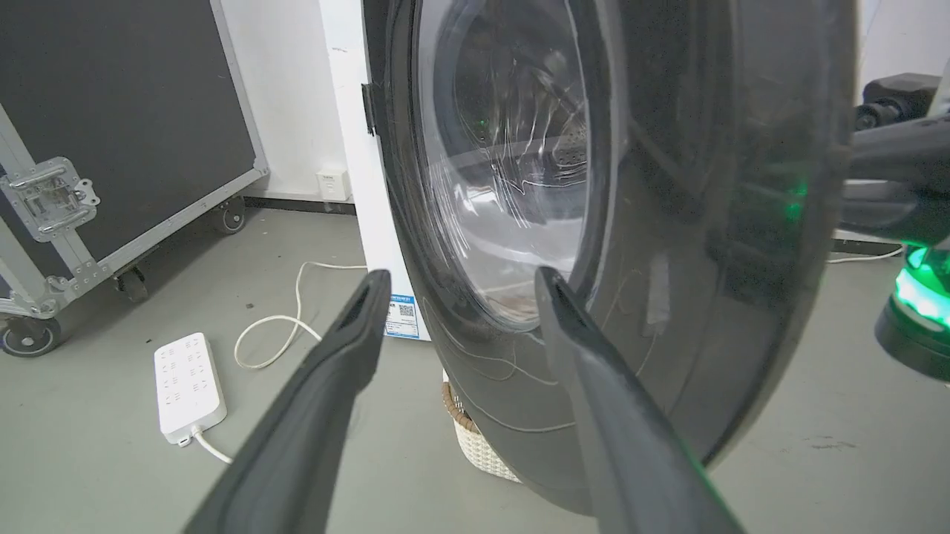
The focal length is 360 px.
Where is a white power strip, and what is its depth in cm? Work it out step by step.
Location: (193, 410)
Opposite edges: (157, 398), (218, 382)
Apparent size = √((218 − 157)² + (398 − 382)²) = 63 px
Real size ≈ 10.4 cm
Distance = focal length × real size ÷ apparent size = 360 × 10.4 ÷ 63 = 59.4 cm
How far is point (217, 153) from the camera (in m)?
1.019
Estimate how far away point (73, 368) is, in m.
0.716
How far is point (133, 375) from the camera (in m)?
0.701
